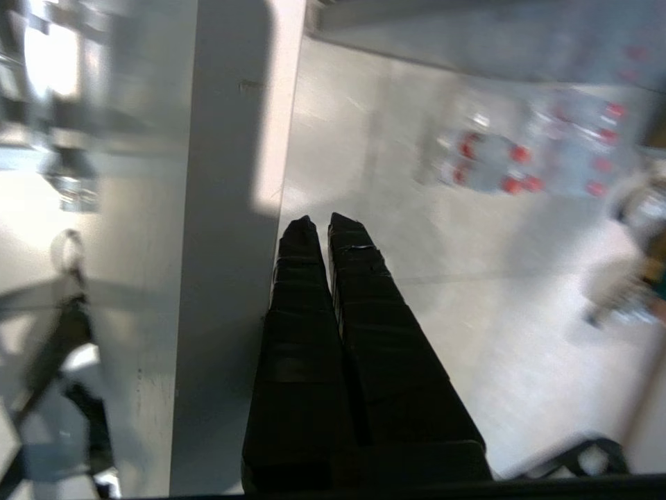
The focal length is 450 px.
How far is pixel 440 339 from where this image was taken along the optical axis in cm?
137.4

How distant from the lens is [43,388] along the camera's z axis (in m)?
0.59

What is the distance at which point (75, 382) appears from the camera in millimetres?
599

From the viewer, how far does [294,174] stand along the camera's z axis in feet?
2.92

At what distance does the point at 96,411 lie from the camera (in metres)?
0.60

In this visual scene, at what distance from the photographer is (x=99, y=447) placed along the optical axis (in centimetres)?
63.0
